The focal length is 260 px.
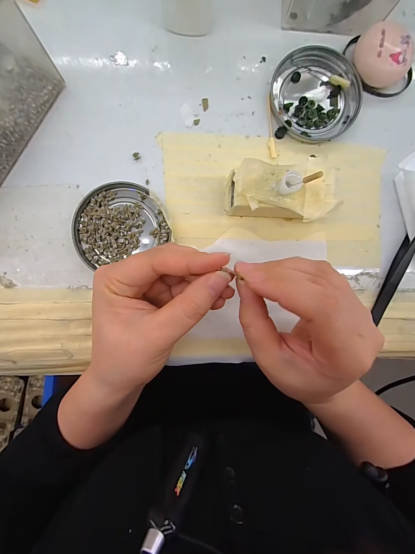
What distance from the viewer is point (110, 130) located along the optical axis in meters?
0.222

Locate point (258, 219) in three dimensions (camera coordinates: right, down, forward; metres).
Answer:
(0.045, -0.051, 0.229)

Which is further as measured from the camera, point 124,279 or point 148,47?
point 148,47

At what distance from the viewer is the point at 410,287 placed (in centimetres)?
23.6

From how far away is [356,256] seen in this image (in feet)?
0.765

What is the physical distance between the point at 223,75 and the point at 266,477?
0.332 meters

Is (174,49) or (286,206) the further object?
(174,49)

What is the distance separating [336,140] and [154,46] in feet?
0.591

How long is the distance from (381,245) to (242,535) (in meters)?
0.244

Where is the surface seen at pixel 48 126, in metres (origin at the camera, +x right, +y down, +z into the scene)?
(-0.136, -0.128, 0.219)

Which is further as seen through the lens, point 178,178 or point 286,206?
point 178,178

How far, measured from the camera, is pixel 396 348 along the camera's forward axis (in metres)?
0.239

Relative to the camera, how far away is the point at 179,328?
15.0cm

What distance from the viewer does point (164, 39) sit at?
8.83 inches

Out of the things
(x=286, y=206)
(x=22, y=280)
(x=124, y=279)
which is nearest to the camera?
(x=124, y=279)

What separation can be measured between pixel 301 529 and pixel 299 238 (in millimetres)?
204

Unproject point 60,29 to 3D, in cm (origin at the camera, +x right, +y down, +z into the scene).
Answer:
(-12.7, -21.4, 22.2)

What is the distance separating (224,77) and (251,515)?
0.337 meters

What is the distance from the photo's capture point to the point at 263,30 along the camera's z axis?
9.02 inches

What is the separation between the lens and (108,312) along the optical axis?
0.537ft

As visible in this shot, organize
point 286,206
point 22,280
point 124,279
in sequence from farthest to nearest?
point 22,280 → point 286,206 → point 124,279

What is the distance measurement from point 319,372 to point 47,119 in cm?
28.5

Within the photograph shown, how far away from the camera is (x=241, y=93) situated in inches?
8.99
